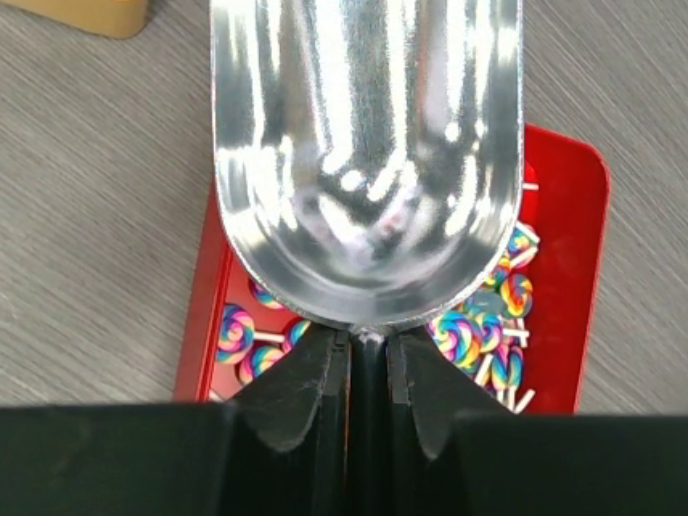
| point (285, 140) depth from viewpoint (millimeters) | 121 |
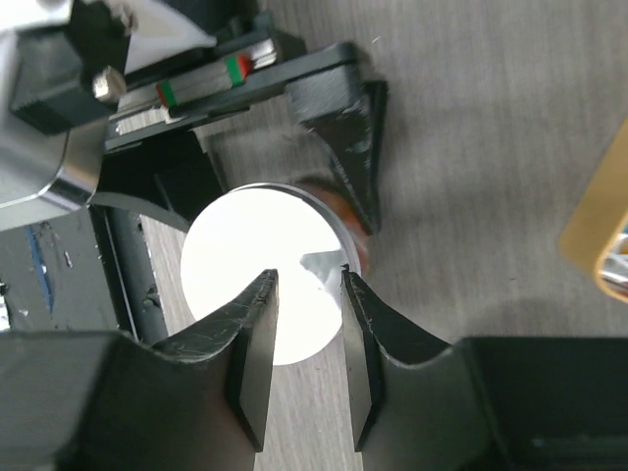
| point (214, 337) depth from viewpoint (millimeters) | 82 |
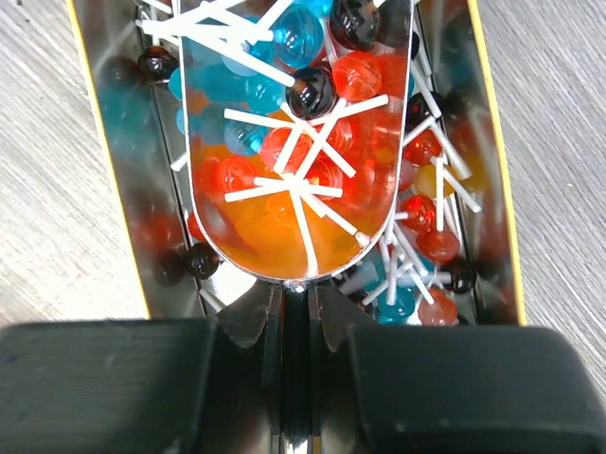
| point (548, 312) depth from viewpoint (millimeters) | 206 |
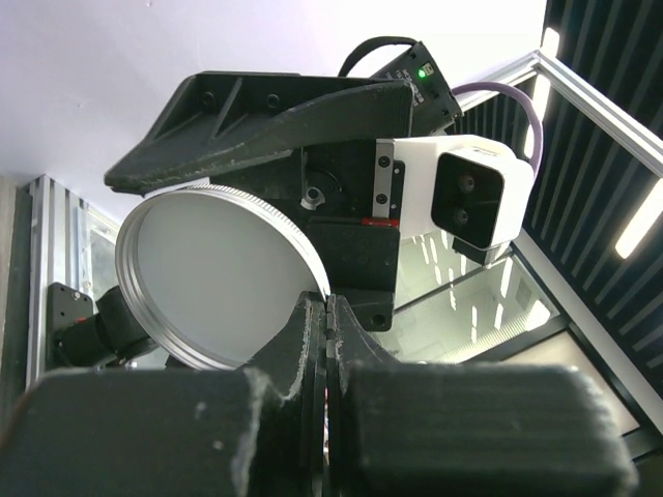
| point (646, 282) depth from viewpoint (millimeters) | 2903 |
